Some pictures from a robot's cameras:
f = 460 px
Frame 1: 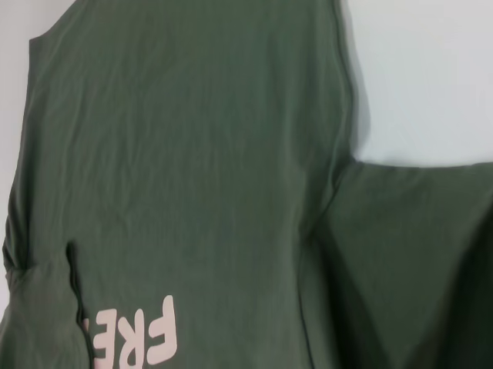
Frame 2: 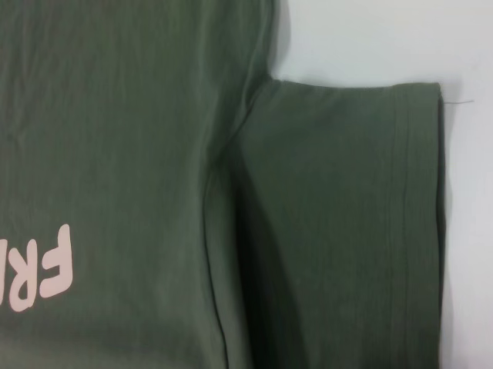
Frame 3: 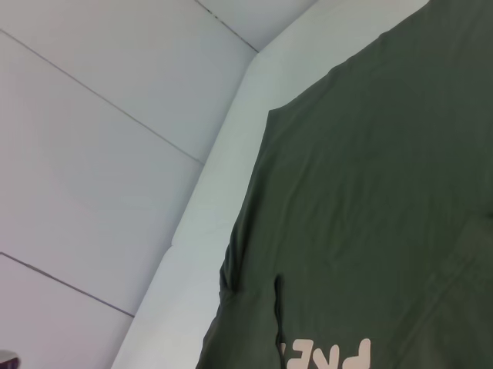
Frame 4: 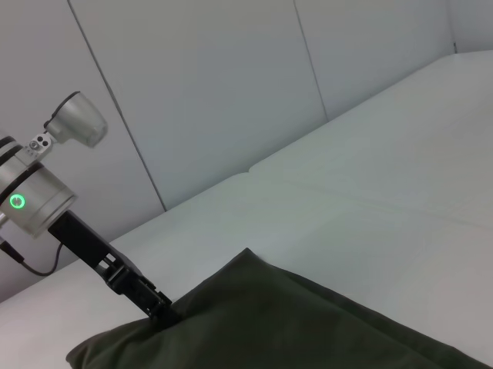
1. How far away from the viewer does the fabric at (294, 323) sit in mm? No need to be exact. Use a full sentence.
Relative to the camera, the fabric at (294, 323) sits at a depth of 413 mm.
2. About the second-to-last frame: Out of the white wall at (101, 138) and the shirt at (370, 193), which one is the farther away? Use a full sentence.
Of the white wall at (101, 138) and the shirt at (370, 193), the more remote from the camera is the white wall.
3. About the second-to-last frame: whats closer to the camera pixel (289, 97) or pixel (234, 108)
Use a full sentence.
Of pixel (289, 97) and pixel (234, 108), nearest the camera position is pixel (289, 97).
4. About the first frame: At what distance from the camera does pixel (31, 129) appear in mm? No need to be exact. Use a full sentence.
The distance between the lens and pixel (31, 129) is 649 mm.
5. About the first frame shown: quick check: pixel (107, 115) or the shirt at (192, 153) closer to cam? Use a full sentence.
When pixel (107, 115) and the shirt at (192, 153) are compared by distance to the camera, the closer is the shirt at (192, 153).
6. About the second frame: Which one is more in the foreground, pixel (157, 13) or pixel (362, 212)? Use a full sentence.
Checking pixel (157, 13) against pixel (362, 212), the one with less depth is pixel (362, 212).
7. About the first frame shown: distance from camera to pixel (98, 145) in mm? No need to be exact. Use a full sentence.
The scene depth at pixel (98, 145) is 508 mm.
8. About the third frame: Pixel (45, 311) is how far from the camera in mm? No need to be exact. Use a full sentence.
Seen from the camera, pixel (45, 311) lies at a depth of 866 mm.
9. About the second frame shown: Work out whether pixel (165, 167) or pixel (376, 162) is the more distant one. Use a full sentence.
Of pixel (165, 167) and pixel (376, 162), the one sitting further away is pixel (165, 167).
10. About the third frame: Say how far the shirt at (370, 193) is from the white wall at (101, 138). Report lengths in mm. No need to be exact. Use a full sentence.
The shirt at (370, 193) and the white wall at (101, 138) are 679 mm apart.
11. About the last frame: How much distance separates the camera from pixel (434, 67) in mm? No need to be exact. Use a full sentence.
Seen from the camera, pixel (434, 67) lies at a depth of 1038 mm.
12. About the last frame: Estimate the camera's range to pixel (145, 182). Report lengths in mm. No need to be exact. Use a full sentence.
The scene depth at pixel (145, 182) is 795 mm.
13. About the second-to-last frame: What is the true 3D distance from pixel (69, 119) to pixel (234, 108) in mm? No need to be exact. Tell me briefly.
Straight-line distance, pixel (69, 119) to pixel (234, 108): 389 mm.
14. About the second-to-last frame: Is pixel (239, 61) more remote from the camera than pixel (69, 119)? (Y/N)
Y
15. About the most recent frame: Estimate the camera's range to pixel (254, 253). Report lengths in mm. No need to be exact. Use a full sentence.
Relative to the camera, pixel (254, 253) sits at a depth of 544 mm.
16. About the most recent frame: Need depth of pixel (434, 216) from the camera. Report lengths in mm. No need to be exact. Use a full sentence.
By my estimate, pixel (434, 216) is 496 mm from the camera.
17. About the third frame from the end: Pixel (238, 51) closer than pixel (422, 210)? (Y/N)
N
